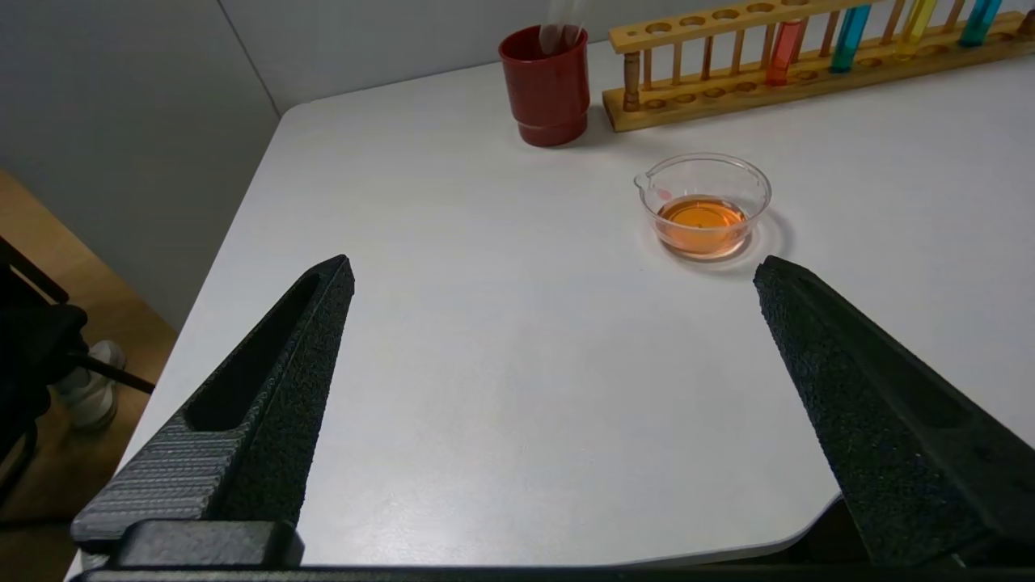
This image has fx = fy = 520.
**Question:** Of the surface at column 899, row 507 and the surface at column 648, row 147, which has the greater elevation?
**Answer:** surface at column 899, row 507

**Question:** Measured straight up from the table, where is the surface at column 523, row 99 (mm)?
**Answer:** 48

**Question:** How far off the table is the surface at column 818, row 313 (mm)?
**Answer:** 195

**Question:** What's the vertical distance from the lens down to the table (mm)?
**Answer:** 280

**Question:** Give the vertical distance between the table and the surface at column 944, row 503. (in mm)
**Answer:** 203

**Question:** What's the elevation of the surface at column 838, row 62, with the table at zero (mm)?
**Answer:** 18

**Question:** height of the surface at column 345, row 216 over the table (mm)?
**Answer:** 0

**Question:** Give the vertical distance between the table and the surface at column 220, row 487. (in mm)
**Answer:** 221

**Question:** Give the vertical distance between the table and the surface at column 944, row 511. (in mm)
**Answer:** 202

